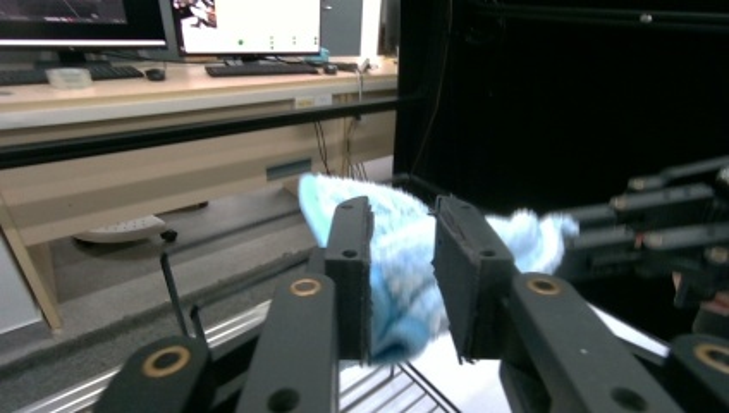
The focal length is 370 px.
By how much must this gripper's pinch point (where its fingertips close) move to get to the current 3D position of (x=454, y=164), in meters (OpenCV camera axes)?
(0.372, -0.188, 1.477)

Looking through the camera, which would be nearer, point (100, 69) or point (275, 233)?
point (100, 69)

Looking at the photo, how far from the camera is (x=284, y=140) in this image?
150.5 centimetres

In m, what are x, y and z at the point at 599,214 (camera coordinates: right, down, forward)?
(0.123, 0.004, 0.195)

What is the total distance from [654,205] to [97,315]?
5.220ft

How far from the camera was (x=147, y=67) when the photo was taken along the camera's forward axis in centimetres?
134.9

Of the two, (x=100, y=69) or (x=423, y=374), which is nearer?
(x=423, y=374)

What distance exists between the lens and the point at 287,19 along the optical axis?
161.1 cm

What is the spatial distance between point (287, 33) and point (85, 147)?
1078mm

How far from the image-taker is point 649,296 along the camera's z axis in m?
1.119

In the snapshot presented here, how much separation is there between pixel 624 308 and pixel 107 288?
6.007 feet

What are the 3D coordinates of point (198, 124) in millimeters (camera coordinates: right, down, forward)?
(-425, -209, 949)

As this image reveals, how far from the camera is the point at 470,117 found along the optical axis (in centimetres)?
149.5

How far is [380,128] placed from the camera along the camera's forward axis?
176.9 cm

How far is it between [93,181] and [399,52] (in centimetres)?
108.7

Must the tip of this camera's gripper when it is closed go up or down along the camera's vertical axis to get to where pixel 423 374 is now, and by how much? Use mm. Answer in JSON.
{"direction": "down", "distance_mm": 196}

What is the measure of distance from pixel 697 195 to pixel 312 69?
1.539m

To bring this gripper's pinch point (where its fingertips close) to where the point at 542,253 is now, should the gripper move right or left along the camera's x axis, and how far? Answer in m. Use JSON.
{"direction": "right", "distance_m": 0.078}

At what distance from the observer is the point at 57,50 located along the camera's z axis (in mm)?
1264

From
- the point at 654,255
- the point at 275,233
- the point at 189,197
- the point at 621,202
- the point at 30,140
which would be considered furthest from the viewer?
the point at 275,233

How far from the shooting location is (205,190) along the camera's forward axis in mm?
1387

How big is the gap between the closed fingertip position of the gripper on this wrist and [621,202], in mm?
159

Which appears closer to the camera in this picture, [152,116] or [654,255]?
[654,255]

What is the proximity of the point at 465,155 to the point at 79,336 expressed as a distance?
1.553 metres

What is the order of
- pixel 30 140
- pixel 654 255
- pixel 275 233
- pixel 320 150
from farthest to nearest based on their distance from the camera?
pixel 275 233, pixel 320 150, pixel 30 140, pixel 654 255

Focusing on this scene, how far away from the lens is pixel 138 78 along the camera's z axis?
1.257m

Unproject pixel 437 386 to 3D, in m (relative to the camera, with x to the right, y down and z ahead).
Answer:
(0.086, 0.212, 0.439)
